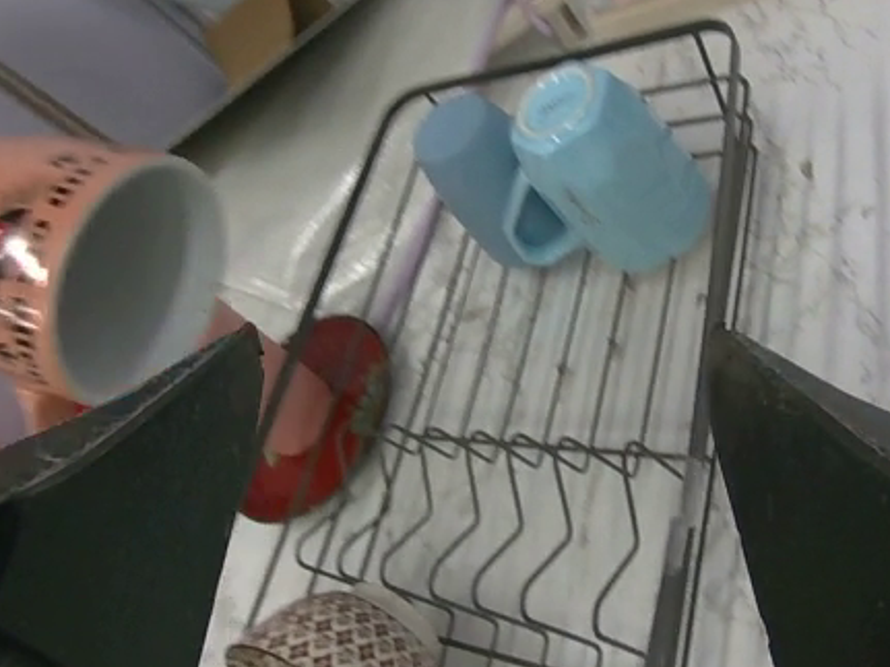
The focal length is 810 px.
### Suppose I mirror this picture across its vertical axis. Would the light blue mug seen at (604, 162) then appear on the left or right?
Left

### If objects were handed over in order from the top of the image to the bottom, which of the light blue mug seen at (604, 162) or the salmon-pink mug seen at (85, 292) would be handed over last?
The salmon-pink mug

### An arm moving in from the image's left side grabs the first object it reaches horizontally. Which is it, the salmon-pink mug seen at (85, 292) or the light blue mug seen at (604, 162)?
The salmon-pink mug

